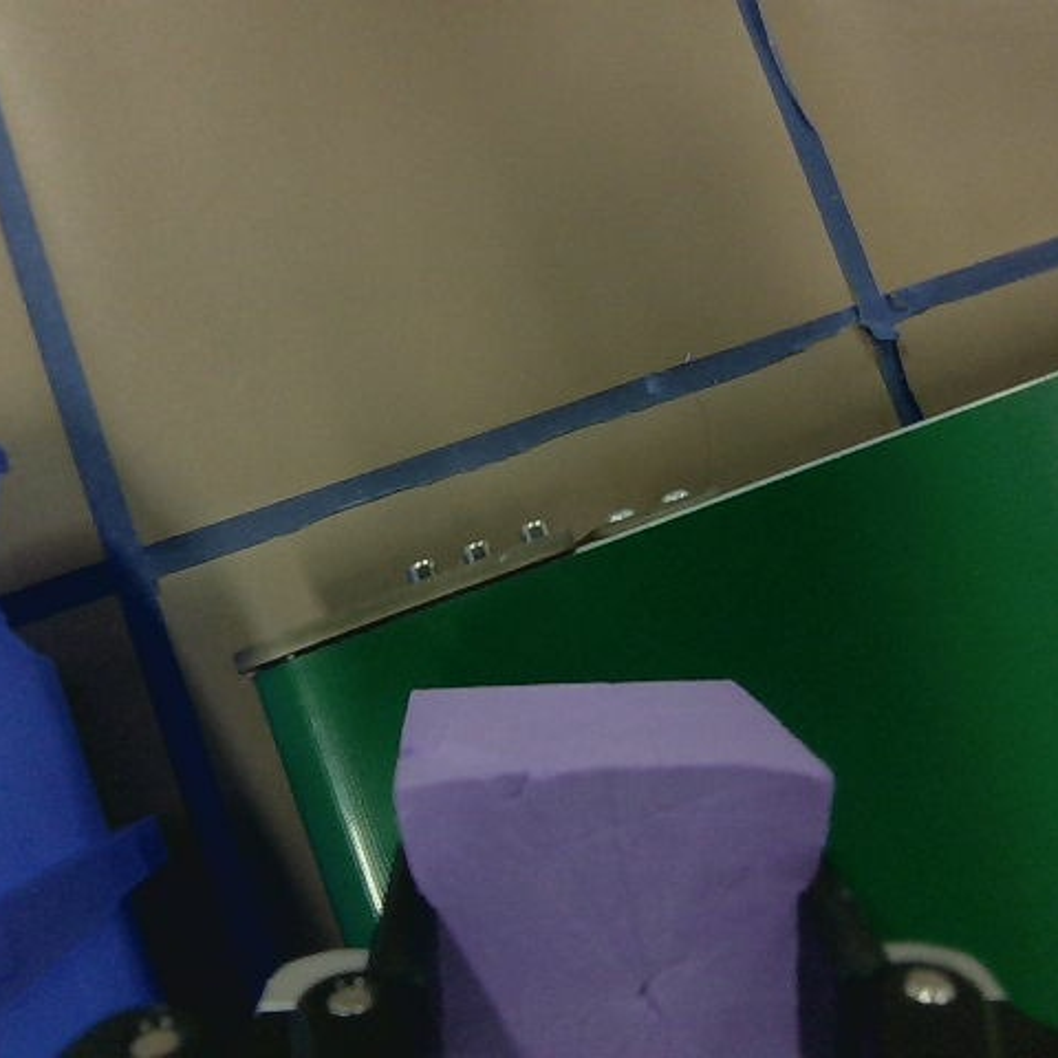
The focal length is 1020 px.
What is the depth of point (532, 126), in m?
0.323
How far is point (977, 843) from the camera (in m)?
0.234
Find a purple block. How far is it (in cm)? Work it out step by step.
Position in the image: (616, 838)
Opposite edges: (413, 869), (814, 869)
Apparent size = 814 - 413 = 401 px
True size ≈ 5.3 cm
Depth = focal length · true size / apparent size = 1020 · 5.3 / 401 = 13.5 cm
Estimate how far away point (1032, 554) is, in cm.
24.7
